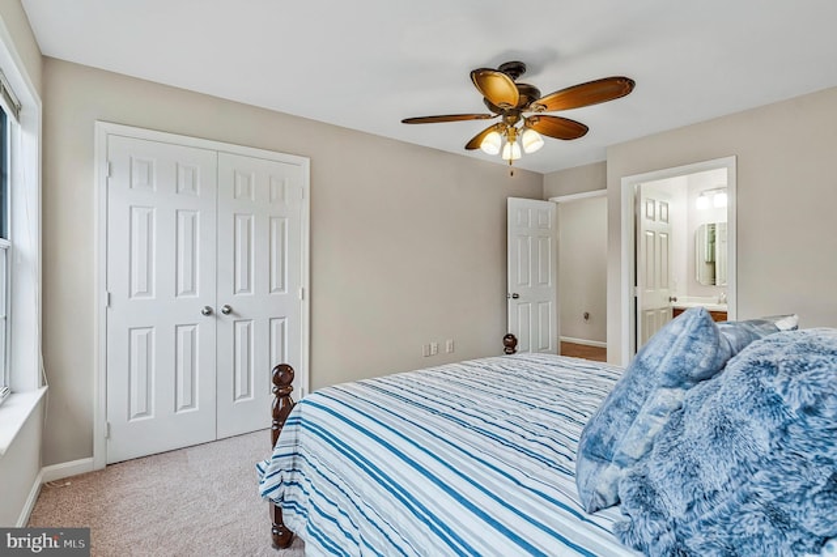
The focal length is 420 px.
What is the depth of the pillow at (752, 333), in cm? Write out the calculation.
Opposite edges: (719, 333), (798, 325)
Actual span: about 22.1 cm
Apparent span = sqrt((798 - 719)^2 + (333 - 325)^2) = 79 px
Depth = focal length * actual span / apparent span = 420 * 22.1 / 79 = 117.5 cm
